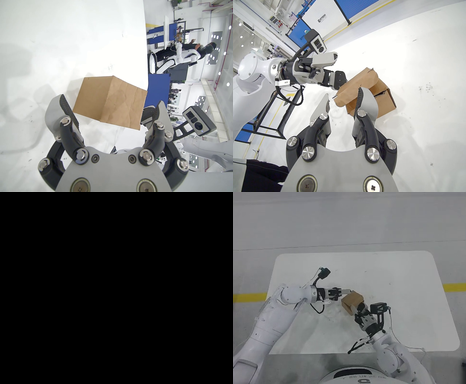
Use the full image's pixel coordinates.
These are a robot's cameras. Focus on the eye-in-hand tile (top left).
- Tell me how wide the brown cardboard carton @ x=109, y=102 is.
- ~0.078 meters.
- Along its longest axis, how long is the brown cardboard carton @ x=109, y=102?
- ~0.152 meters.
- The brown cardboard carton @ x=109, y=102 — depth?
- ~0.145 meters.
